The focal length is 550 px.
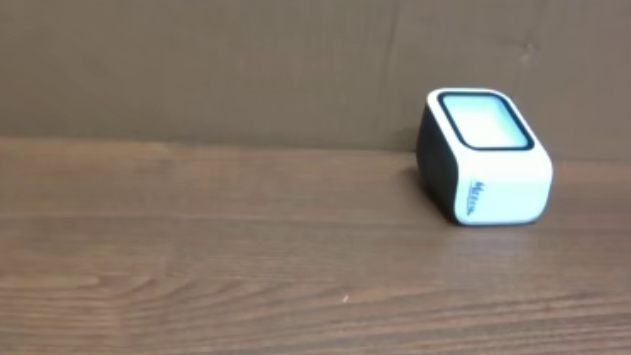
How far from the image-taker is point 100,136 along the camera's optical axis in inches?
24.34

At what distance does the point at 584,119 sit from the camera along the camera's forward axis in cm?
67.1

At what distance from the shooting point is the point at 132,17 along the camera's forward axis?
0.569 metres

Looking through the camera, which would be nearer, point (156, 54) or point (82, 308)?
point (82, 308)

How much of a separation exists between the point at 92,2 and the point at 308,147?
0.917ft

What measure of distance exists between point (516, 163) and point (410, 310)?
186 mm

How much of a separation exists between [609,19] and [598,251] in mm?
265

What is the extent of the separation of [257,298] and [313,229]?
4.39 inches

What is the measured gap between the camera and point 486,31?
0.615 m

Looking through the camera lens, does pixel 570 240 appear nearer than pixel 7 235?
No

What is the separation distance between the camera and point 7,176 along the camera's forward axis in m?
0.498

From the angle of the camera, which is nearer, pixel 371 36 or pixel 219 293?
pixel 219 293

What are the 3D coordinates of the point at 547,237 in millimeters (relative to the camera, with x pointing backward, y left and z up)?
(-511, -202, -54)

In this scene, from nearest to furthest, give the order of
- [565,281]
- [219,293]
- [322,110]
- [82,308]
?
[82,308] < [219,293] < [565,281] < [322,110]

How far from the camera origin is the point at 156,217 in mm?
466

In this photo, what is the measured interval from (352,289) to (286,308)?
5.6 centimetres

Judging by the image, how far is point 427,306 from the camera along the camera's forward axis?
0.400 m

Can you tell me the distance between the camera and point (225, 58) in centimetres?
59.7

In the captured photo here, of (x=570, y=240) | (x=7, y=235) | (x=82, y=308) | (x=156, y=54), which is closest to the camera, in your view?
(x=82, y=308)

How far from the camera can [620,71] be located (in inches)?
25.58

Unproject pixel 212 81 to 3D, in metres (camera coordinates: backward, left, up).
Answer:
(-0.606, 0.115, 0.105)

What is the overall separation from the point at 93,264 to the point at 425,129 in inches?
13.18

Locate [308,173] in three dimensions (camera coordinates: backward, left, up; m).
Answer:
(-0.578, 0.009, 0.004)
